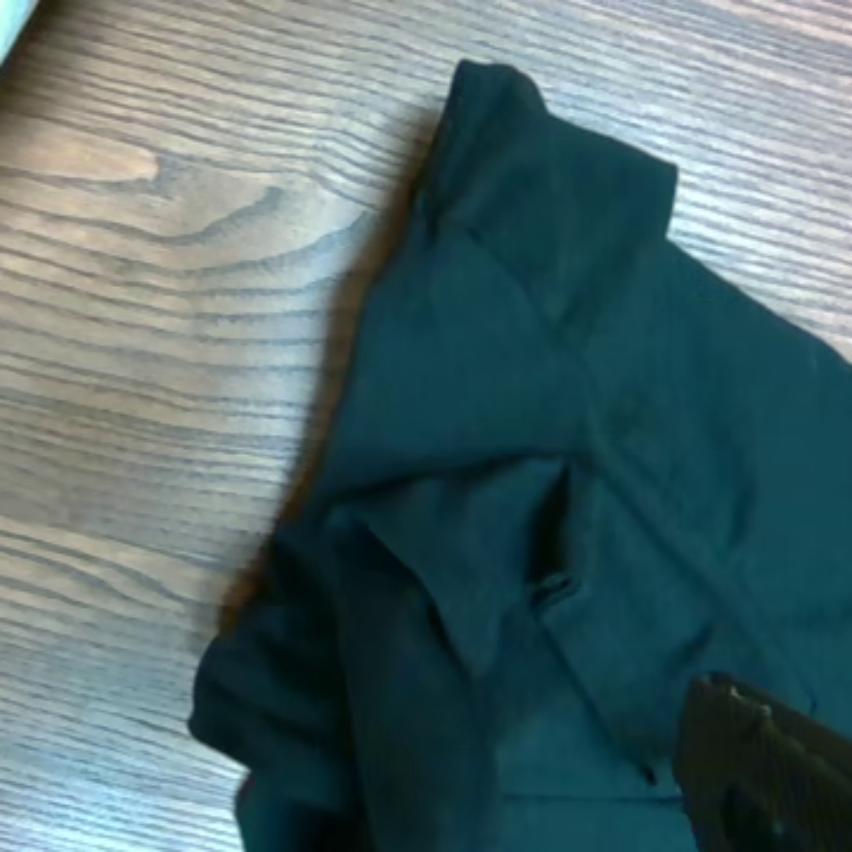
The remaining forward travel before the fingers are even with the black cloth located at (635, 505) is 0.141 m.
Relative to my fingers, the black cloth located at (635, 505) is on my right.
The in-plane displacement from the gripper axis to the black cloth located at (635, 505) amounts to 0.104 m to the right and 0.059 m down.
